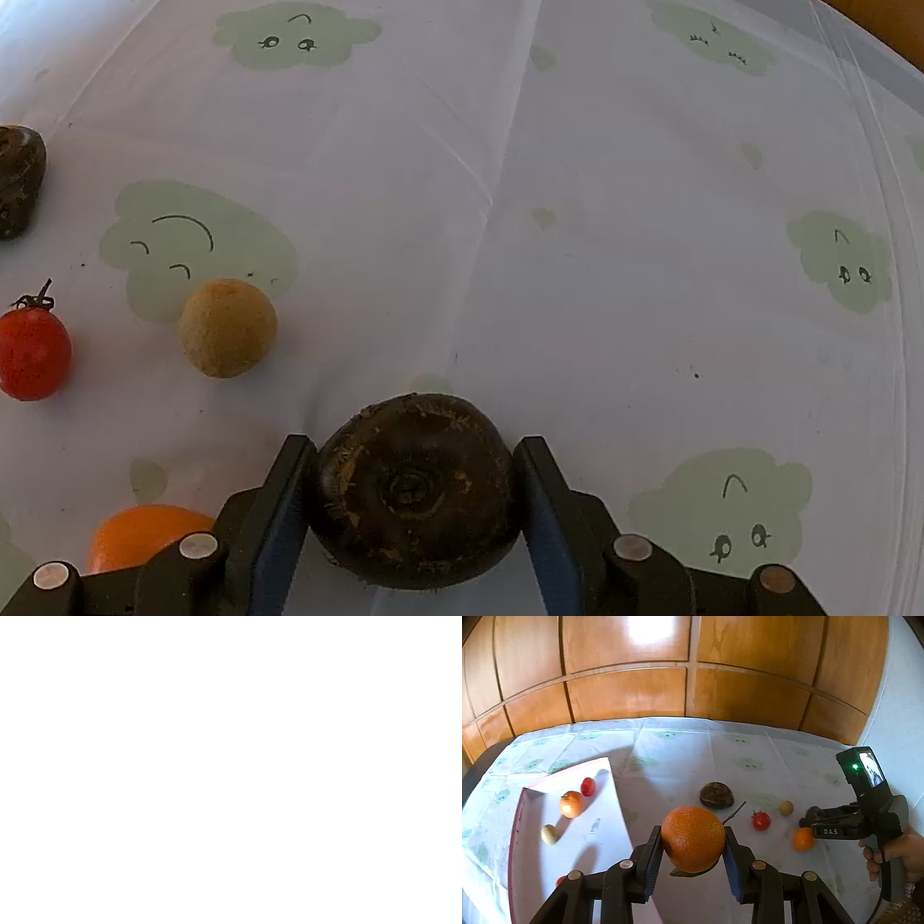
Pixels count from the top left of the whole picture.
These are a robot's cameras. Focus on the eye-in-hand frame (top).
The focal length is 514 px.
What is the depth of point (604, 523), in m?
0.085
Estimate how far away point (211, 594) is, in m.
0.068
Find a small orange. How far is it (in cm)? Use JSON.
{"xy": [136, 534], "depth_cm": 9.0}
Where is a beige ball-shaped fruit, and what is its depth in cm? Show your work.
Location: (229, 324)
Opposite edges: (205, 282), (249, 370)
Span in pixels = sqrt((249 - 205)^2 + (370 - 282)^2) = 98 px
Real span: about 2.3 cm
Distance from the camera = focal length * real span / span in pixels = 514 * 2.3 / 98 = 12.1 cm
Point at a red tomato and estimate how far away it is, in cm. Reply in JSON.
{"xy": [30, 353], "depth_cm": 10.7}
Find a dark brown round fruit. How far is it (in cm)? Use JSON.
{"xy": [416, 506], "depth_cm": 9.7}
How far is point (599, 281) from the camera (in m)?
0.139
